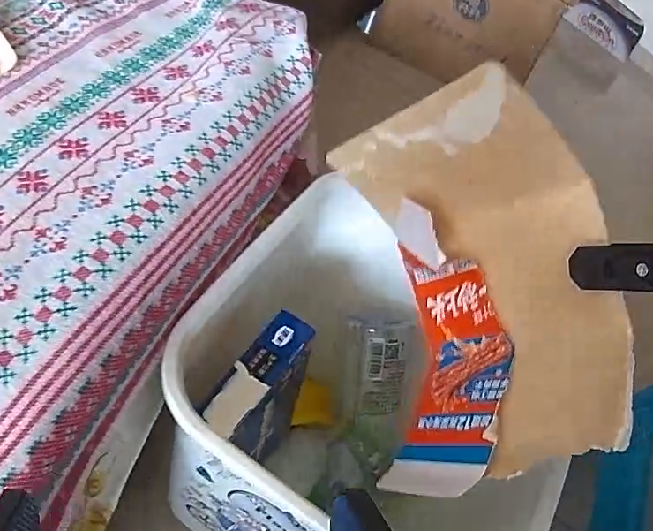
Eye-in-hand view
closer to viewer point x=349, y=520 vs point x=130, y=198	Point x=349, y=520.
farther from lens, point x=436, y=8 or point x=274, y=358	Point x=436, y=8.
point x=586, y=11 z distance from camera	212.9 cm.
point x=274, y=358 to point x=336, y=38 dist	95.1 cm.
